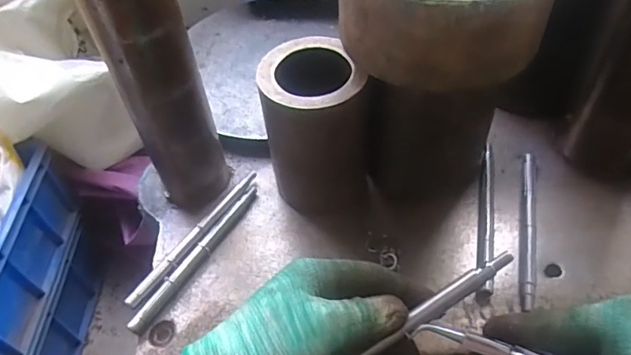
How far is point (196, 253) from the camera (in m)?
0.426
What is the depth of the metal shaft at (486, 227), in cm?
44.4
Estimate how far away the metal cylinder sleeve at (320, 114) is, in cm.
43.4
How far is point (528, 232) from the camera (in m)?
0.427
